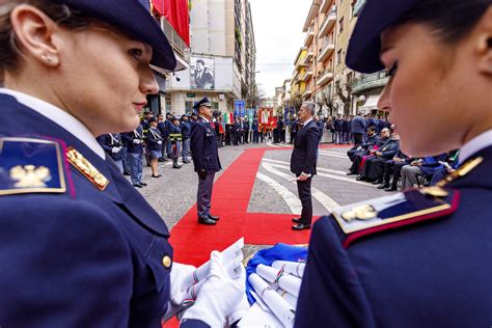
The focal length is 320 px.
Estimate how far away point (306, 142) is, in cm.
430.7
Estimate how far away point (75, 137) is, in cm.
143.7
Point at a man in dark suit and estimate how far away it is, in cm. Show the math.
Pixel: (305, 162)
Endpoints: (302, 229), (307, 102)
Span in pixels = sqrt((307 - 302)^2 + (229 - 102)^2) = 127 px
Physical span ≈ 169.9 cm
Distance from the camera = focal length * physical span / span in pixels = 320 * 169.9 / 127 = 428.1 cm
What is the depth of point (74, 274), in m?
1.214
